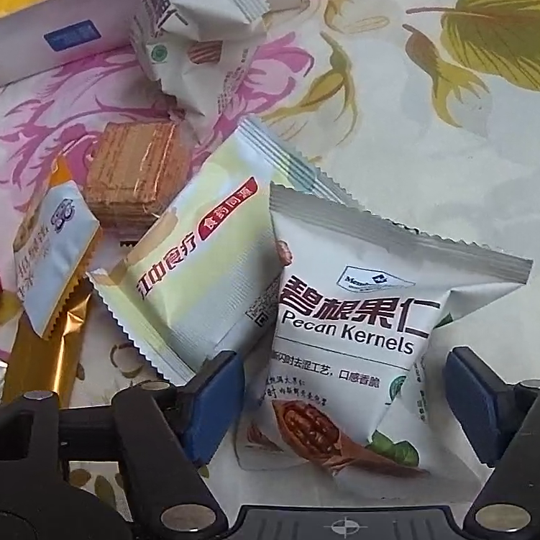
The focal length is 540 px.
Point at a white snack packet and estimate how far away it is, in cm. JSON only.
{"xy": [340, 388], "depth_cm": 11.4}
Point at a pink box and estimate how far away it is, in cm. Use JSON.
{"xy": [88, 5], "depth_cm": 23.0}
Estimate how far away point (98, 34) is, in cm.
24.7
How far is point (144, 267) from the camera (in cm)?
16.7
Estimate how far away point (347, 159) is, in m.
0.20
